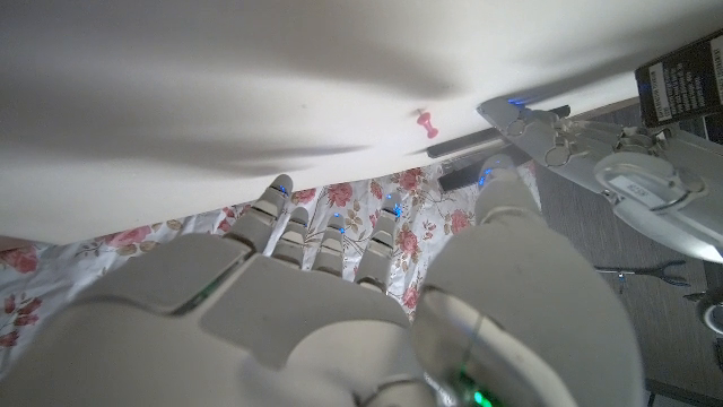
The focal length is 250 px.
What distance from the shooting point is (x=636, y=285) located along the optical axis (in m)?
1.581

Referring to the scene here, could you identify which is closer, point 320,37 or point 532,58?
point 320,37

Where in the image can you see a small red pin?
[426, 121]

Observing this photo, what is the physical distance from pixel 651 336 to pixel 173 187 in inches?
98.49

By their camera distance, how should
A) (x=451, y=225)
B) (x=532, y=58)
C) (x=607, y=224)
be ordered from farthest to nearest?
(x=607, y=224), (x=451, y=225), (x=532, y=58)

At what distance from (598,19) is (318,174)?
9.77 inches

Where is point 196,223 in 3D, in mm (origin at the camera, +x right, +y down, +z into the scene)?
(-302, 18, 449)

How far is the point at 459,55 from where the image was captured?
0.103 meters

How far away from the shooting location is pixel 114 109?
78 mm

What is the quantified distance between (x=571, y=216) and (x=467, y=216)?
5.086 feet

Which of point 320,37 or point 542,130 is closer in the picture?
point 320,37

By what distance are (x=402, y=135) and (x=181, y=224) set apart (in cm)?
42.6

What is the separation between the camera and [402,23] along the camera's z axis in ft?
0.240

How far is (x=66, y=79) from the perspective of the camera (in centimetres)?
6.3

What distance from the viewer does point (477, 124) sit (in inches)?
10.07

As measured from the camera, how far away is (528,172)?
948mm

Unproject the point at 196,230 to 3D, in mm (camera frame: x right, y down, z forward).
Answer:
(-302, 29, 449)

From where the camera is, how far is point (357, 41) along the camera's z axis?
0.252 ft
